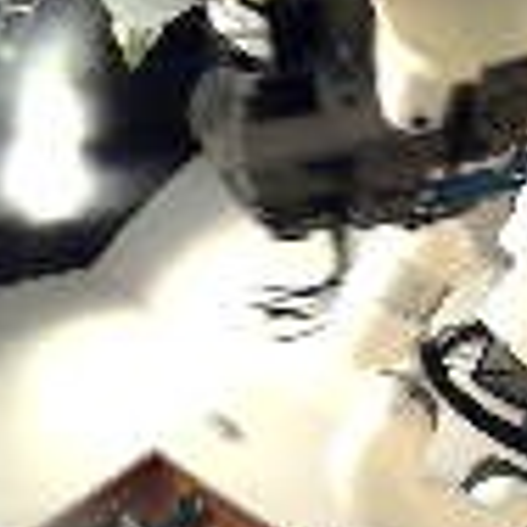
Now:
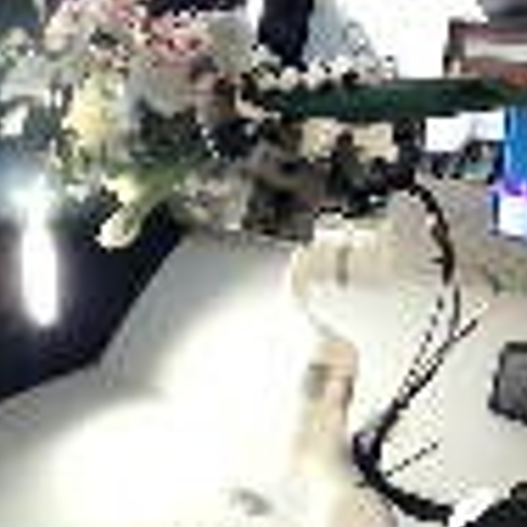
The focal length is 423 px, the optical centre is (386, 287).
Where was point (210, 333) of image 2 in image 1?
[208, 253]
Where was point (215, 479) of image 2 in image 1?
[194, 397]
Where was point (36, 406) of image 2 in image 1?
[22, 302]
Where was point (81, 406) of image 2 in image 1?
[68, 308]
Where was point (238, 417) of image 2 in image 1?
[224, 341]
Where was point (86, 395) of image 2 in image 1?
[76, 297]
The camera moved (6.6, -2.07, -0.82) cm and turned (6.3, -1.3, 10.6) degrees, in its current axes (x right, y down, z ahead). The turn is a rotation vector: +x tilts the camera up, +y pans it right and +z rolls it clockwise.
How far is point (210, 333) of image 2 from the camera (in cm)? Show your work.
In image 1: (208, 253)
Lens distortion: too large to triangulate
Depth by eye ≈ 242.4 cm
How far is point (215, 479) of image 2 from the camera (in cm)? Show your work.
In image 1: (194, 397)
Lens distortion: too large to triangulate
Depth by eye ≈ 171.4 cm
